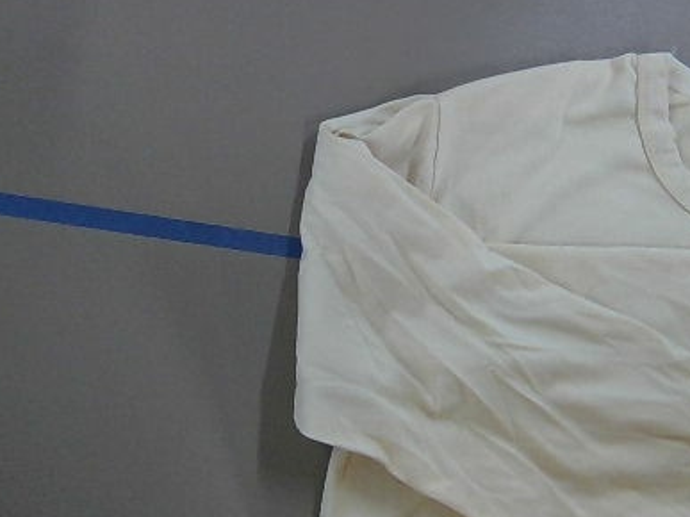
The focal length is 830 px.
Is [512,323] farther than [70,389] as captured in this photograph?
Yes

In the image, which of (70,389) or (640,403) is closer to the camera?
(70,389)

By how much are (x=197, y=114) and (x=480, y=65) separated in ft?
0.477

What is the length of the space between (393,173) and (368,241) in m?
0.036

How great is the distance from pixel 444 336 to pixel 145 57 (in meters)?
0.194

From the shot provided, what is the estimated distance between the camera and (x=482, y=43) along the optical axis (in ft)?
1.379

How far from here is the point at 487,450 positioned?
1.268 feet

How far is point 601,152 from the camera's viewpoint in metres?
0.419

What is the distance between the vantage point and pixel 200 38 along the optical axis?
15.71 inches

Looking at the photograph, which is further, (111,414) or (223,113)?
(223,113)

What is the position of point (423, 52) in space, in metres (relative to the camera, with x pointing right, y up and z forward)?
(0.040, 0.105, 0.415)

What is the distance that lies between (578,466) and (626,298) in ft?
0.277

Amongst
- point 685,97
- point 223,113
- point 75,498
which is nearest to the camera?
point 75,498

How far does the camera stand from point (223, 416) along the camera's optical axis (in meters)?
0.376

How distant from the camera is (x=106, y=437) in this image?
36.8cm

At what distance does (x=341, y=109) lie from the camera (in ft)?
1.329

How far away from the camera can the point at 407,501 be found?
379mm

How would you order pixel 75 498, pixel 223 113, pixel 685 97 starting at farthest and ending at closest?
pixel 685 97, pixel 223 113, pixel 75 498

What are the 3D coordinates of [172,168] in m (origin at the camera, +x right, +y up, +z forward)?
(-0.081, 0.042, 0.388)

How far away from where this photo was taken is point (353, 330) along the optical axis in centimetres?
38.8

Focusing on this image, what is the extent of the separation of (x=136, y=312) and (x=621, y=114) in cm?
26.1

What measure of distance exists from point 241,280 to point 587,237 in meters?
0.172

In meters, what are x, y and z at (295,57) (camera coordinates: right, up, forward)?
(-0.025, 0.099, 0.405)
